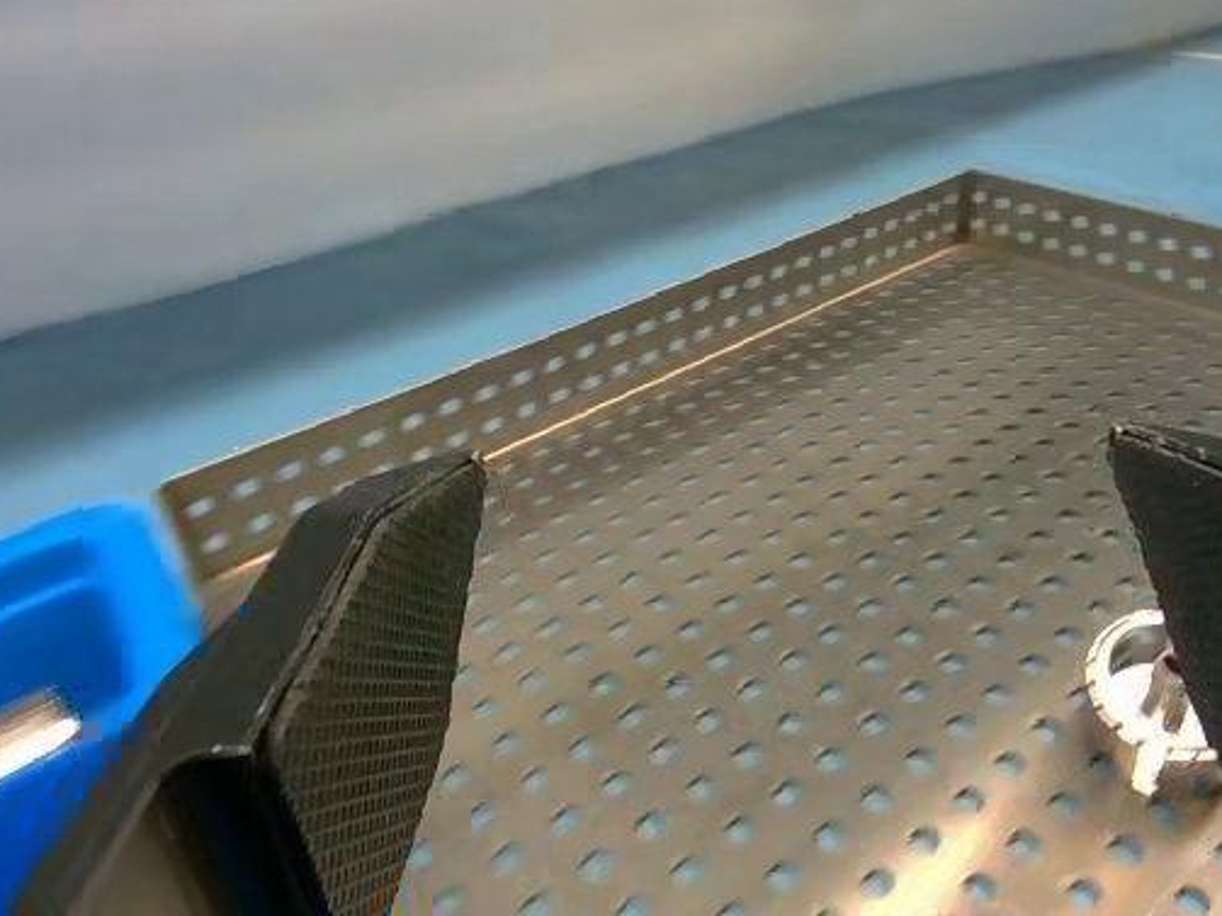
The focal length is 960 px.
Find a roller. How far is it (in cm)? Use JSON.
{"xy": [1143, 683], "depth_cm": 23.6}
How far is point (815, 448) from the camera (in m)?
0.36
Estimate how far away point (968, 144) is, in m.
0.67
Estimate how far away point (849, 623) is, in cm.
28.2
